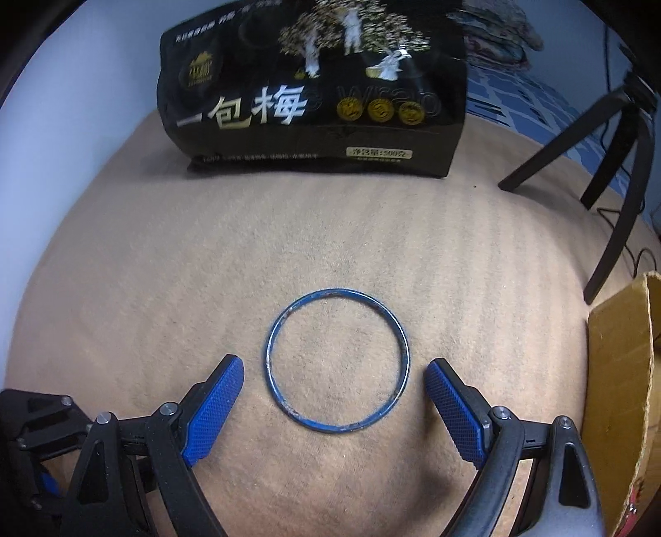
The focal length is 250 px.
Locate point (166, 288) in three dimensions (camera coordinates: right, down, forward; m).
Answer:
(-0.112, 0.001, 0.145)

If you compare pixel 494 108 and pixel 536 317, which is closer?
pixel 536 317

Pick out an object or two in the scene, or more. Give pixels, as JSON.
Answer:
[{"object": "brown cardboard box", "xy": [624, 393]}, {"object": "thin blue metal bangle", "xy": [337, 360]}]

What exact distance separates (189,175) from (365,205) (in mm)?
175

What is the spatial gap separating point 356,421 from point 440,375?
43 mm

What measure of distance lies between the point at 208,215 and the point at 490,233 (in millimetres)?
205

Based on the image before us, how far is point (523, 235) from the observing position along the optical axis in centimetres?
14.5

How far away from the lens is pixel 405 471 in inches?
3.56

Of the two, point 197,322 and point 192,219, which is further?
point 192,219

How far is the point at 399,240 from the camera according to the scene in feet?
0.49

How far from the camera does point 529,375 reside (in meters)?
0.10

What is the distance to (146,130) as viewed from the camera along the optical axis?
28.9 centimetres

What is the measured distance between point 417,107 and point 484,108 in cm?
30.0

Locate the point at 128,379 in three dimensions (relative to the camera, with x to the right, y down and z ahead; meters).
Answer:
(-0.132, 0.060, 0.117)

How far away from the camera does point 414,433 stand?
9.9 centimetres

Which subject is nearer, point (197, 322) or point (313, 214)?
point (197, 322)

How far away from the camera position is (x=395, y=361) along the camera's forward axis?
0.380 feet

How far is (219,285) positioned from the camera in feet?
0.47
